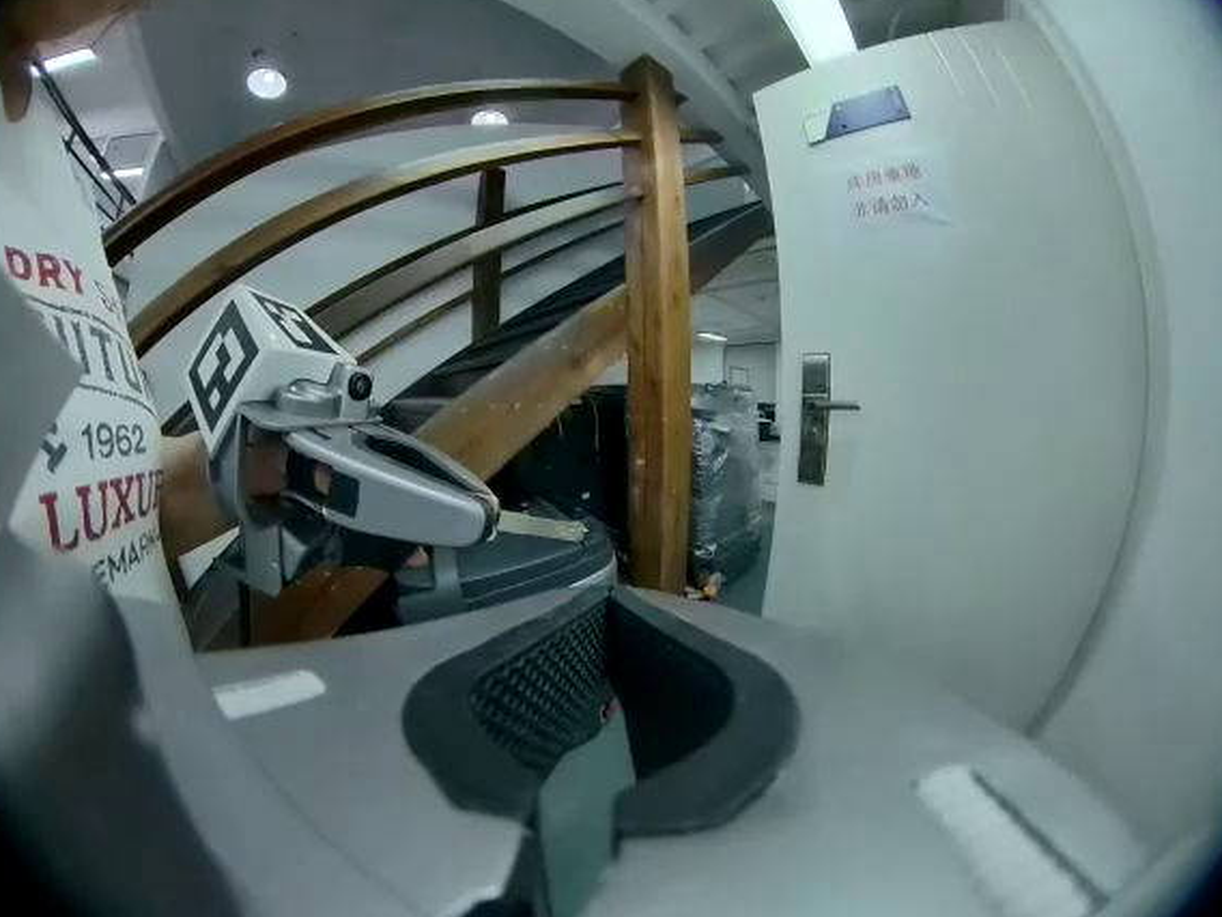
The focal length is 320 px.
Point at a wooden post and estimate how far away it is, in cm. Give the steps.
Position in the image: (659, 313)
Edges: (629, 324), (692, 323)
Size in the image = sqrt((692 - 629)**2 + (324 - 323)**2) = 63 px
True size ~ 20.4 cm
Depth = focal length * true size / size in the image = 320 * 20.4 / 63 = 103.6 cm
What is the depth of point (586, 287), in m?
1.98
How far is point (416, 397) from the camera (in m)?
1.67
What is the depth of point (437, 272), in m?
0.56
